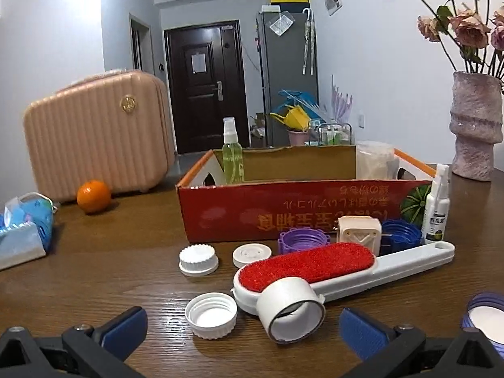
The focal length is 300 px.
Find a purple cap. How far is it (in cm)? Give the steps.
Location: (303, 240)
Opposite edges: (277, 243), (326, 234)
Apparent size = √((326 − 277)² + (243 − 234)²) = 50 px
True size ≈ 5.3 cm
Distance from the camera = focal length × true size ÷ apparent size = 300 × 5.3 ÷ 50 = 31.8 cm
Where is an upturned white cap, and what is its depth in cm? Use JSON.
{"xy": [211, 314], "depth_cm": 23.0}
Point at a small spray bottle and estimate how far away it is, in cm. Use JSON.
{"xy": [437, 207], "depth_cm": 27.8}
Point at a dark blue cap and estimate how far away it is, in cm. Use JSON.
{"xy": [402, 235], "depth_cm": 30.2}
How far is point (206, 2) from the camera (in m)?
3.66
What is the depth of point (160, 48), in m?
3.88
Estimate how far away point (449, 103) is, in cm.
84.6
